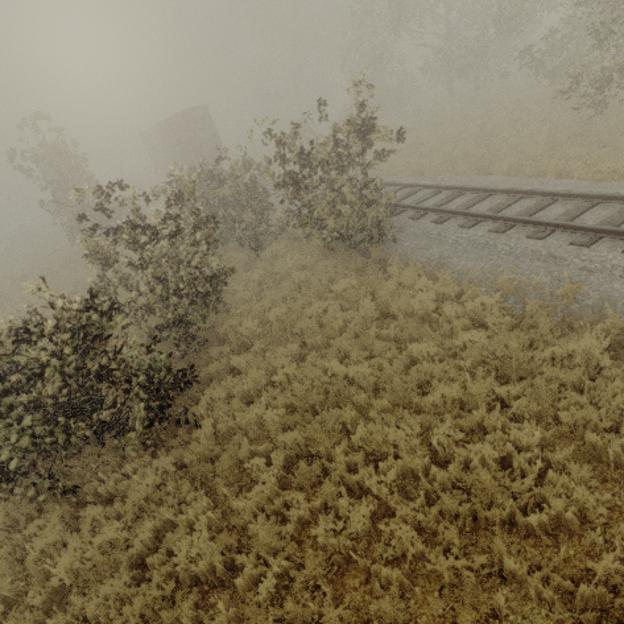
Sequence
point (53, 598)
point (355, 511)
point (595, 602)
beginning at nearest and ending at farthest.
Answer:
point (595, 602) → point (355, 511) → point (53, 598)

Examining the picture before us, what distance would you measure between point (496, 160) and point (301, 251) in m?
8.05

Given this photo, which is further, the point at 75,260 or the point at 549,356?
the point at 75,260

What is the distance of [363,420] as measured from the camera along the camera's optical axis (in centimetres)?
709

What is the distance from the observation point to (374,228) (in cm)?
1194

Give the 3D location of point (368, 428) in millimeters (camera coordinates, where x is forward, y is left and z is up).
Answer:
(6503, -904, -1865)

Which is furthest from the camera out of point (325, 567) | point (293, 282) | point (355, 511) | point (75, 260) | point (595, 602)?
point (75, 260)

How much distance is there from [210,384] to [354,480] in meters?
4.70

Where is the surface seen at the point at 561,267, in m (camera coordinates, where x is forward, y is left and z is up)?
(8.33, -4.96, 0.85)

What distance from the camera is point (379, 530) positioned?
5309 mm

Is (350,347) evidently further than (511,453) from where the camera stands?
Yes

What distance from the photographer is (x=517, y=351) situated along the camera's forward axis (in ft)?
21.7

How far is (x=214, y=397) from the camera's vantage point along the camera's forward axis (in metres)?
8.66

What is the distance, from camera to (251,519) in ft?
19.5

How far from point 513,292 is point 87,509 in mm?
8677

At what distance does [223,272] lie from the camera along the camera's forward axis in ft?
32.7

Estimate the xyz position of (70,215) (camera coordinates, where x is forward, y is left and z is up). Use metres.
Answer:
(24.95, 13.48, 5.21)

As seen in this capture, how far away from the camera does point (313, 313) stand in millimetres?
10442

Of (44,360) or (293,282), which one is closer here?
(44,360)

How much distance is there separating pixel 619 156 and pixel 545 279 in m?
7.50

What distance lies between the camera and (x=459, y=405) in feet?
22.2

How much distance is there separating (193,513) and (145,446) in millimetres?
2551
